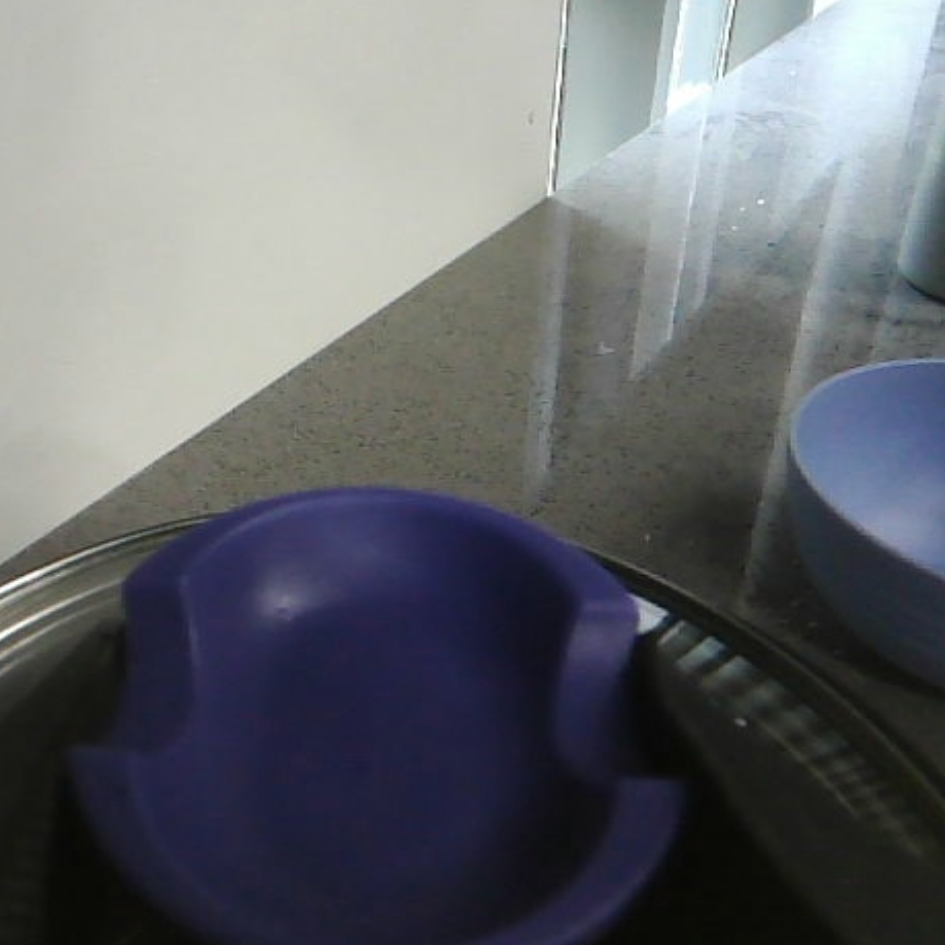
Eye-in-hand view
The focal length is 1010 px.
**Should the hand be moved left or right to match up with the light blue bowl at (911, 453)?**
right

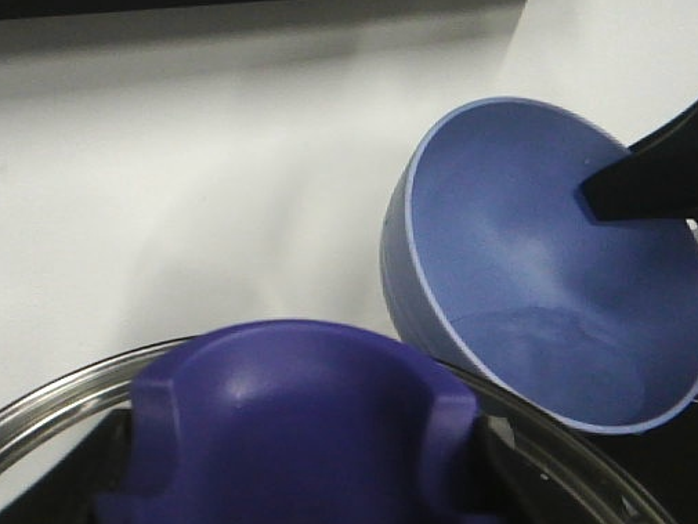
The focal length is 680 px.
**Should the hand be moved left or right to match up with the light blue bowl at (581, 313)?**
right

